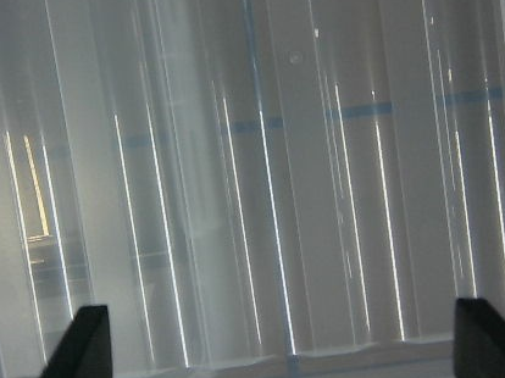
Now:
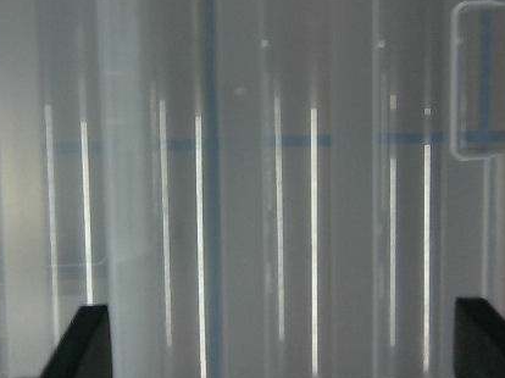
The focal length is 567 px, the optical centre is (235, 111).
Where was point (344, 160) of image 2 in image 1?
[405, 120]
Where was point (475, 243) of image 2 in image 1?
out of view
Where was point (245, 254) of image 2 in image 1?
[318, 224]
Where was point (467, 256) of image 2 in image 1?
out of view
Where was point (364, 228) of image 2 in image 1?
[432, 185]
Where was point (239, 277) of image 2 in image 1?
[315, 247]
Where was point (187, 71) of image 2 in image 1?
[240, 51]
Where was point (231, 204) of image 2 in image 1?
[298, 176]
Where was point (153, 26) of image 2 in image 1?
[202, 11]
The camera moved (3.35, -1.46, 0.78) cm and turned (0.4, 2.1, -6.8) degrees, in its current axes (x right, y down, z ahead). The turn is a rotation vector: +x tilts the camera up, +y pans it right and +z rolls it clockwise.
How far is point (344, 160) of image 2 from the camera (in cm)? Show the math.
Same point in image 1: (405, 120)
Lens distortion: small
Without the rotation = (405, 120) rotated by (-0.4, -2.1, 6.8) degrees = (380, 142)
Shift in x = 380 - 344 = 36 px
Pixels from centre = 380 - 235 = 145 px
Depth = (focal length * move right - pixels from centre * move ahead) / shift = (567 * 3.35 - 145 * 0.78) / 36 = (1899.45 - 113.1) / 36 = 1786.35 / 36 = 49.6 cm
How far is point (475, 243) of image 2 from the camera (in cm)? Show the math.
Same point in image 1: out of view, so can't triangulate
Depth: about 50.4 cm
